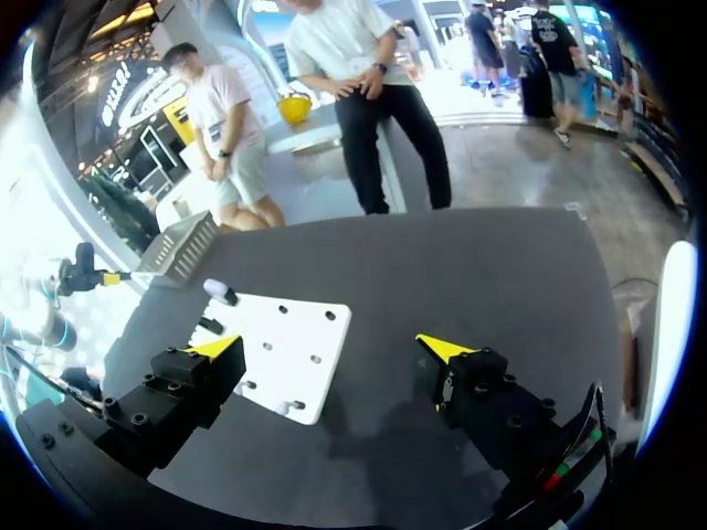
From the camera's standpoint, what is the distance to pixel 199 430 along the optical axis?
0.238 m

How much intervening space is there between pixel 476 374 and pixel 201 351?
10.2 centimetres

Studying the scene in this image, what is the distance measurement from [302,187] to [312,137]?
1246mm

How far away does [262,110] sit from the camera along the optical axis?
2.335m

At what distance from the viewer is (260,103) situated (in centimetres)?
229.2

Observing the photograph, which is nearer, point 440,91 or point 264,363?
point 264,363

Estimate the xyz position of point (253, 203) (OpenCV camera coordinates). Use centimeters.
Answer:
(-49.1, -31.1, 125.0)

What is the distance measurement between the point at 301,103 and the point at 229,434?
1450 millimetres

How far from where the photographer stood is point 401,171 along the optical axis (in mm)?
1076

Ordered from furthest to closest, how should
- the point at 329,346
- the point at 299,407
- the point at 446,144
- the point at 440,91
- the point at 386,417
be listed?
the point at 440,91, the point at 446,144, the point at 329,346, the point at 299,407, the point at 386,417

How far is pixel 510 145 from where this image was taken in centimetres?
143.8

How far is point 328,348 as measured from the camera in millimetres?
267

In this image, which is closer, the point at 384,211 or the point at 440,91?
the point at 384,211

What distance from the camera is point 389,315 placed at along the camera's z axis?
0.272 metres

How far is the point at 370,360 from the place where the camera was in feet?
0.799

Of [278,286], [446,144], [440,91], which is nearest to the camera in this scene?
[278,286]

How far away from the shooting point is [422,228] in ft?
1.125

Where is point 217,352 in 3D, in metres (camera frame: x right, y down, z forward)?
(-0.048, 0.037, 0.077)

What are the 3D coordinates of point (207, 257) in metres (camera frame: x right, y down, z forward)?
(-0.353, -0.001, 0.554)

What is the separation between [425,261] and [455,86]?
3.294m

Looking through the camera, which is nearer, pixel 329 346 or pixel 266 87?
pixel 329 346

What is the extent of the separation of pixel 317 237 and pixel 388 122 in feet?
2.589

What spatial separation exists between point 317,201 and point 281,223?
0.570 metres
